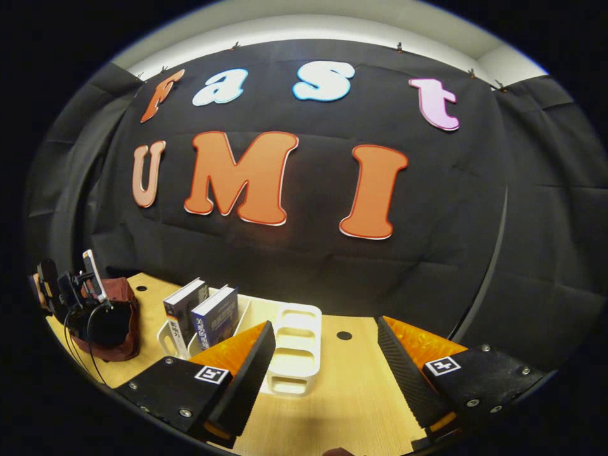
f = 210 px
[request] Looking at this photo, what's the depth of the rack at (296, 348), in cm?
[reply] Around 34 cm.
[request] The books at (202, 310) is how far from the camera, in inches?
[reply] Around 12 in.
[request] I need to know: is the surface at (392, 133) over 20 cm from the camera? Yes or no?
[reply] Yes.
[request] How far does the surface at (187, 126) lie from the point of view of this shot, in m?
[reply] Around 0.55 m.
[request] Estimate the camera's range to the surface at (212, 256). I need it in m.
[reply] Around 0.67 m.
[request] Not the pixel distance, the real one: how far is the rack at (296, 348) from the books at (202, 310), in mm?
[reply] Around 203 mm.
